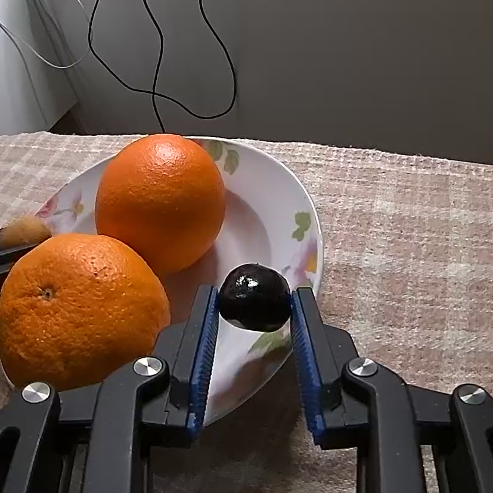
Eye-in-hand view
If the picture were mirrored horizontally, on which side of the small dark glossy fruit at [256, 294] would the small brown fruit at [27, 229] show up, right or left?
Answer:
Right.
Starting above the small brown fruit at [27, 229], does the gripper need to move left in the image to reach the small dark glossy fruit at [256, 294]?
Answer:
No.
